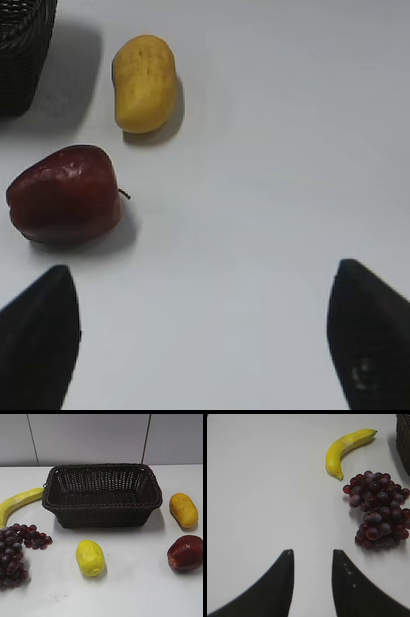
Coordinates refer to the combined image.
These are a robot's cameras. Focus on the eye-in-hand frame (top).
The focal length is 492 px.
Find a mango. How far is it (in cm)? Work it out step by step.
Pixel: (144, 82)
Edges: (113, 87), (178, 81)
Apparent size = sqrt((178 - 113)^2 + (87 - 81)^2) = 65 px
Real size: about 6.2 cm
Distance = focal length * real size / apparent size = 492 * 6.2 / 65 = 46.9 cm
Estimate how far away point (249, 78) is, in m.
0.539
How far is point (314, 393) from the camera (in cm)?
33.6
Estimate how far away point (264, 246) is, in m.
0.406
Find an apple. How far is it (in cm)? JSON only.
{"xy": [66, 194], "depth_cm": 34.8}
